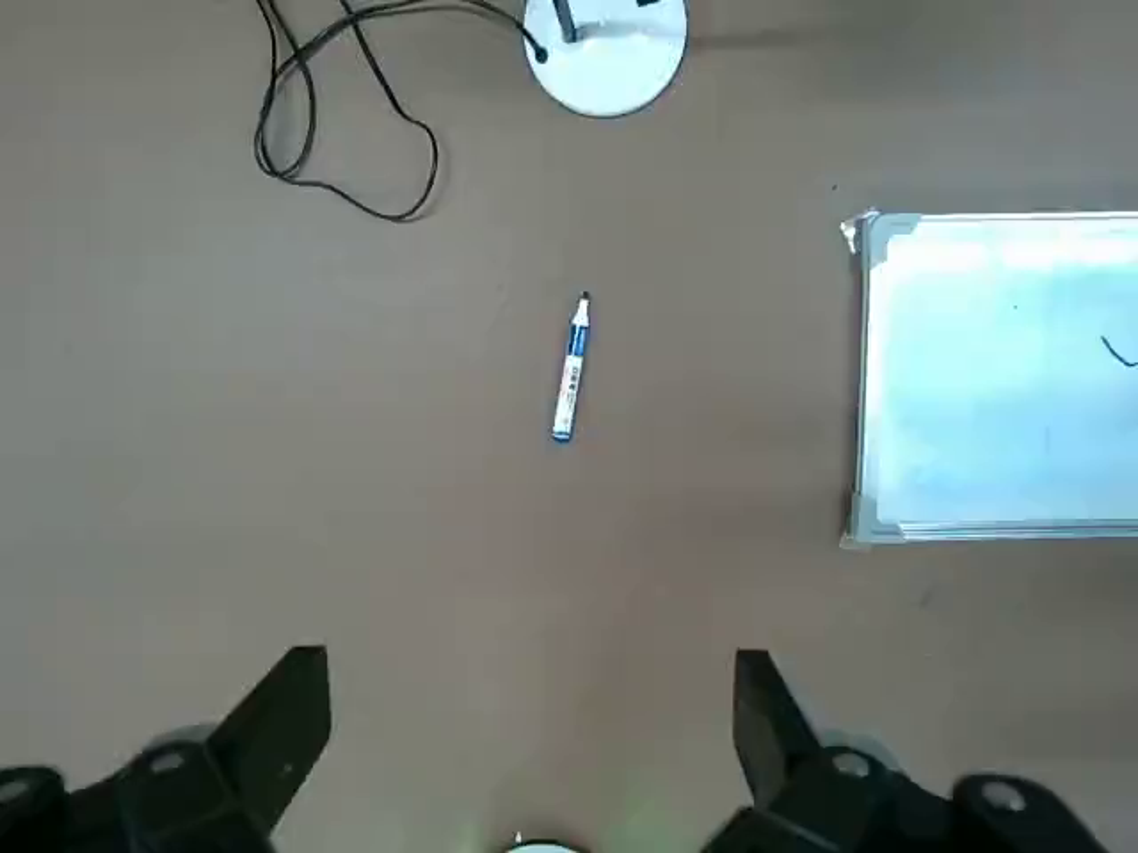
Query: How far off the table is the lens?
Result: 25.0 inches
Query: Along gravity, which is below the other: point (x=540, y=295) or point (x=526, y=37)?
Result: point (x=540, y=295)
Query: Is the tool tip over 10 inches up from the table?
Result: yes
